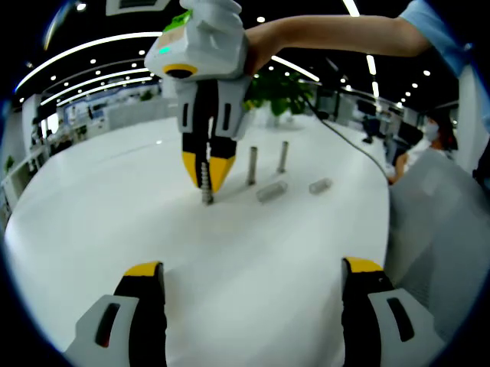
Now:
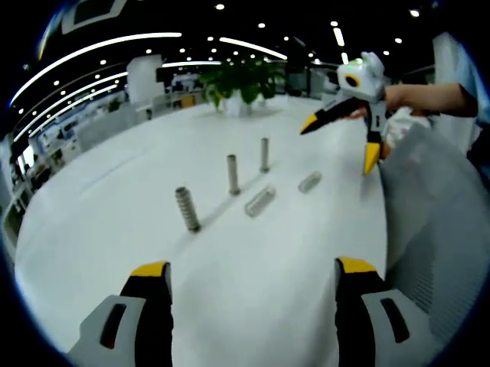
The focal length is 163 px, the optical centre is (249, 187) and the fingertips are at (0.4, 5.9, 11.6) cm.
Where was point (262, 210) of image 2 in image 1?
[273, 200]
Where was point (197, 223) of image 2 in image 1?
[212, 197]
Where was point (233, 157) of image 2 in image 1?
[254, 149]
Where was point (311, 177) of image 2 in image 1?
[323, 182]
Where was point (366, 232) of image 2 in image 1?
[369, 238]
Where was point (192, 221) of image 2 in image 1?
[208, 193]
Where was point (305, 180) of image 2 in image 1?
[316, 183]
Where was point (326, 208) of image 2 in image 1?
[332, 209]
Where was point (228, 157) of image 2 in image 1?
[250, 148]
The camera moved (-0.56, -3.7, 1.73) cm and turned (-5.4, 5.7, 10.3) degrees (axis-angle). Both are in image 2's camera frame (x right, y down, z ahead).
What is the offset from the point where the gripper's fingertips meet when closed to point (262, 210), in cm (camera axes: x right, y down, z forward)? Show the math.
Same point in image 1: (273, 200)
Lens distortion: small
With the camera's turn undone = (273, 200) rotated by (5.4, -5.7, -10.3) degrees = (257, 182)
Shift in y = 182 - 210 = -28 px
Pixels from centre = 182 - 187 = -5 px
Depth = (focal length × move down - pixels from centre × move ahead) / shift = (163 × (-3.7) - (-5) × 1.73) / (-28) = (-603.1 - (-8.65)) / (-28) = -594.45 / (-28) = 21.2 cm
Right of the camera = (x - centre x) × depth / focal length = (262 - 249) × 21.2 / 163 = 1.7 cm
Down from the camera = (y - centre y) × depth / focal length = (210 - 187) × 21.2 / 163 = 3.0 cm
Offset = (right, down, depth) - fingertips = (1.7, 3.0, 21.2) - (0.4, 5.9, 11.6) = (1.3, -2.9, 9.6) cm
Is that point where the fingertips would close? no
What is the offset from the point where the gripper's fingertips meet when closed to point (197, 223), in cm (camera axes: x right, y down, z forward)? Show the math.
Same point in image 1: (212, 197)
Lens distortion: small
With the camera's turn undone = (212, 197) rotated by (5.4, -5.7, -10.3) degrees = (196, 190)
Shift in y = 190 - 223 = -33 px
Pixels from centre = 190 - 187 = 3 px
Depth = (focal length × move down - pixels from centre × move ahead) / shift = (163 × (-3.7) - 3 × 1.73) / (-33) = (-603.1 - 5.19) / (-33) = -608.29 / (-33) = 18.4 cm
Right of the camera ≈ -6.2 cm
Down from the camera ≈ 4.4 cm
Offset = (right, down, depth) - fingertips = (-6.2, 4.4, 18.4) - (0.4, 5.9, 11.6) = (-6.6, -1.5, 6.8) cm
Is that point where the fingertips would close? no
